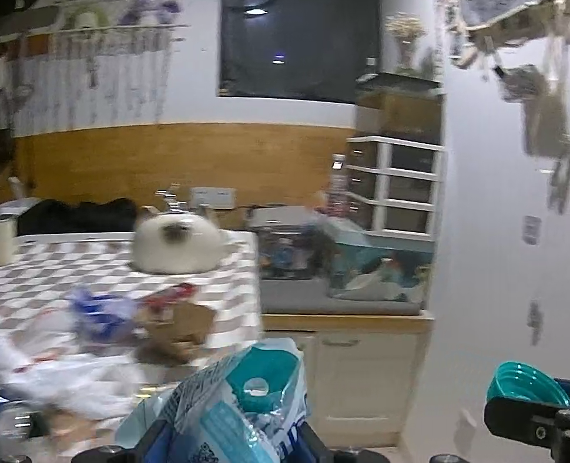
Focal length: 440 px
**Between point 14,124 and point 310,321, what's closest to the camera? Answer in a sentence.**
Checking point 14,124 against point 310,321, the one with less depth is point 310,321.

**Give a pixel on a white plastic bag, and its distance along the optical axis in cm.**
55,376, 29.7 cm

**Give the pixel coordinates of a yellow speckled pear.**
No yellow speckled pear in view, so I can't say.

